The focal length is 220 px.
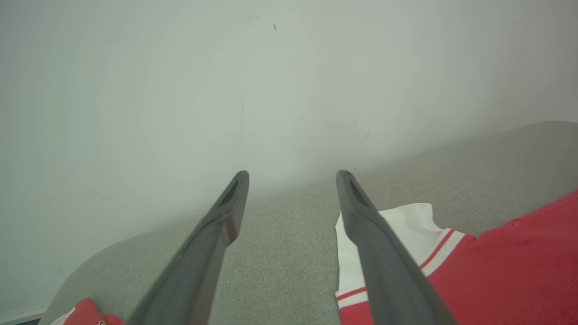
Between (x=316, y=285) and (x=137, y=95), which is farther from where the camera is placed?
(x=137, y=95)

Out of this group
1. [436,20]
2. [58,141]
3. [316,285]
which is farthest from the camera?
[436,20]

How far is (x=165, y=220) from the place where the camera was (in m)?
0.495

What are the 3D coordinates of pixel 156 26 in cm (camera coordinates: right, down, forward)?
(-21.0, -22.9, 33.2)

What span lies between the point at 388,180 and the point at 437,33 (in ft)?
1.143

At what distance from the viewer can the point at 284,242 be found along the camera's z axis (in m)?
0.288

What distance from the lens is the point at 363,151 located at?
54.4 cm

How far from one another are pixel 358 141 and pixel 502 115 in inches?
18.43

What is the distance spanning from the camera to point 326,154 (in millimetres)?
521

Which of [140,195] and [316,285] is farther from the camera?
[140,195]

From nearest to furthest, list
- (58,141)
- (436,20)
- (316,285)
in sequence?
(316,285) → (58,141) → (436,20)

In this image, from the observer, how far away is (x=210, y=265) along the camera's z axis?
0.068 metres

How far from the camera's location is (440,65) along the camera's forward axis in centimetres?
48.5

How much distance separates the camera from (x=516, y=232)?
0.234 m

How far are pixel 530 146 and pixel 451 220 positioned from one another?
308mm

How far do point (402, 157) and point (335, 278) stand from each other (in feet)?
1.495

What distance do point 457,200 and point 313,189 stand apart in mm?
214

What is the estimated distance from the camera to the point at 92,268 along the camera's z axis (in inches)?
12.71

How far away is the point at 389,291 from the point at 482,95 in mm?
725

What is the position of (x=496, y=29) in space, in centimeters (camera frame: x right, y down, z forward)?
(47.7, -33.2, 47.6)

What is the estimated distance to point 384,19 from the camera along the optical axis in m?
0.408

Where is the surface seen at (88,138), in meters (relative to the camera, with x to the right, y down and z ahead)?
(-0.363, -0.061, 0.380)
